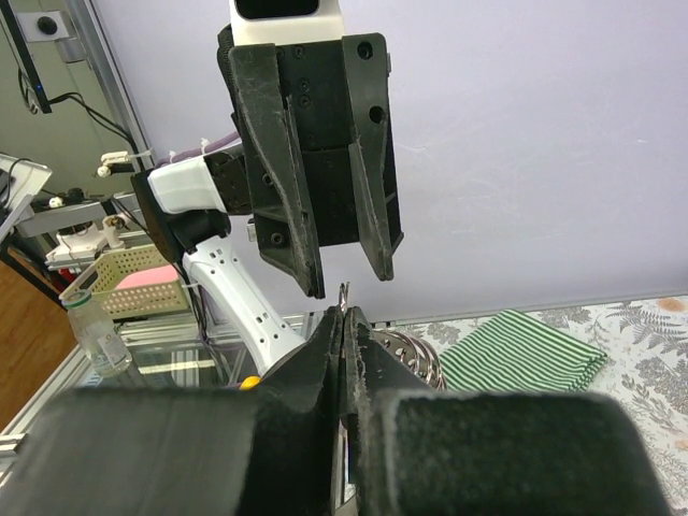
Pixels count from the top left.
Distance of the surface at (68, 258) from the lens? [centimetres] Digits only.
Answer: 126.7
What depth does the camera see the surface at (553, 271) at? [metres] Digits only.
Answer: 0.814
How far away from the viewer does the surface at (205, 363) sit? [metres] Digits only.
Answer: 0.794
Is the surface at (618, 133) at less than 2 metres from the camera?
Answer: Yes
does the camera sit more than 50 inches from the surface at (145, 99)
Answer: No
